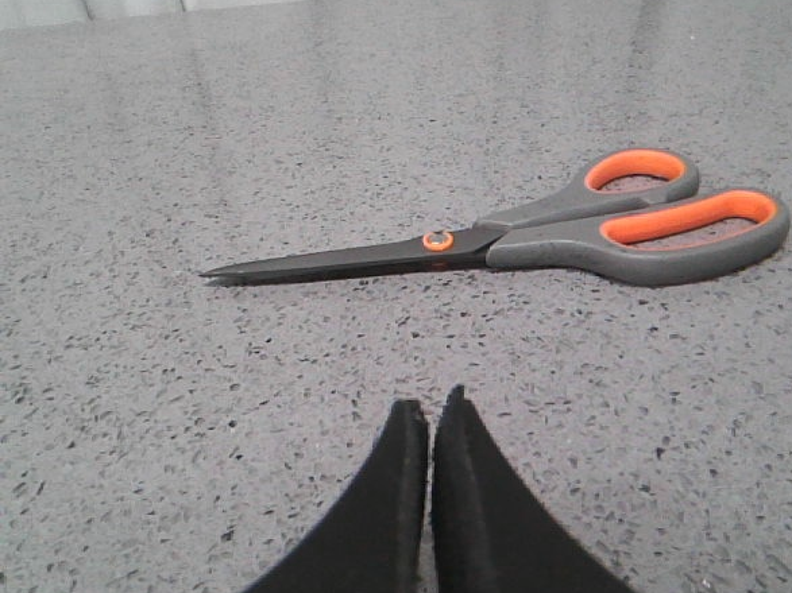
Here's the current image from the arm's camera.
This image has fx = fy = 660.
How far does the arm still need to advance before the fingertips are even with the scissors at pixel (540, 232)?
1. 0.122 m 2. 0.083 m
1
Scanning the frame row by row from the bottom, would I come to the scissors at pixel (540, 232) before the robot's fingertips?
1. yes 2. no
2
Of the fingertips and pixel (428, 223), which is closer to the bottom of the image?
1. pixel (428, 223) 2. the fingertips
2
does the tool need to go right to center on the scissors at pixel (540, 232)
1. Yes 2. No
1
